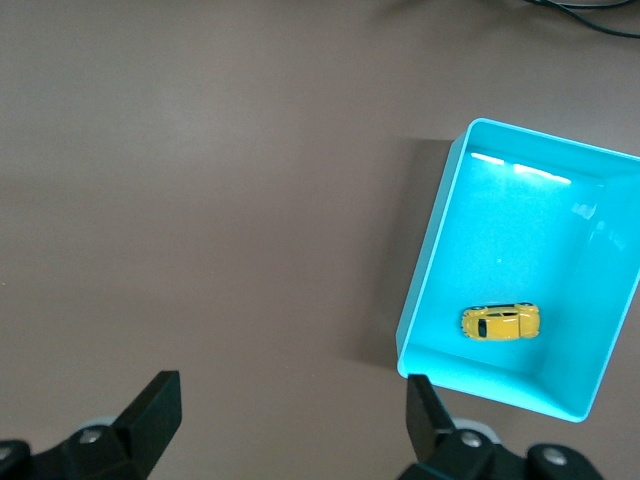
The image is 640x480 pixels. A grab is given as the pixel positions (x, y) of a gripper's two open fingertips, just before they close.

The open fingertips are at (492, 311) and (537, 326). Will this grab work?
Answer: No

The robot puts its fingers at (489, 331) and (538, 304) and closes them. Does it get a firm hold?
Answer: No

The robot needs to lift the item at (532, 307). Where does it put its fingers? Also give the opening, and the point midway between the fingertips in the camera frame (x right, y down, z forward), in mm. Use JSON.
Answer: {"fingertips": [[487, 295], [491, 344]], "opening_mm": 73, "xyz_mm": [241, 113, 554]}

